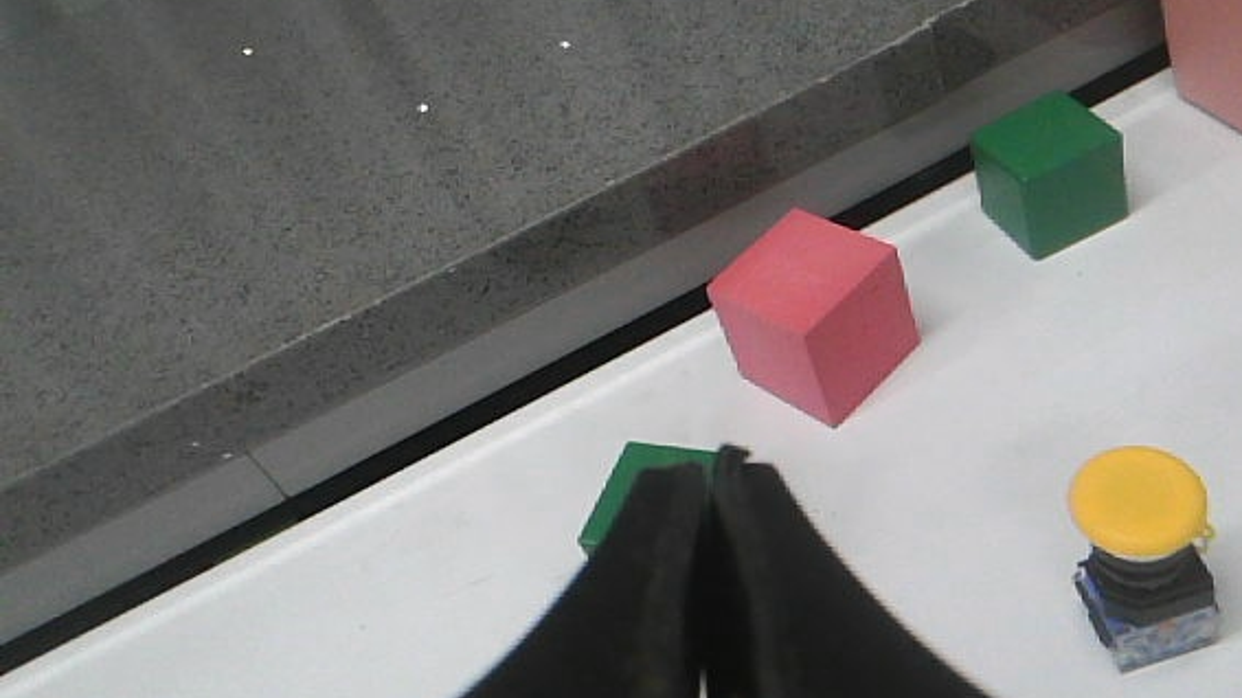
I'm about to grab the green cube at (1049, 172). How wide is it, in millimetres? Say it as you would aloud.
seventy-two millimetres

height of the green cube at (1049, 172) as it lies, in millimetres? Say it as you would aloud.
fifty millimetres

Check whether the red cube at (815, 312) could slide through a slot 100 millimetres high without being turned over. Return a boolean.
true

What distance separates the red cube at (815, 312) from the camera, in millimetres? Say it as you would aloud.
four hundred thirty-seven millimetres

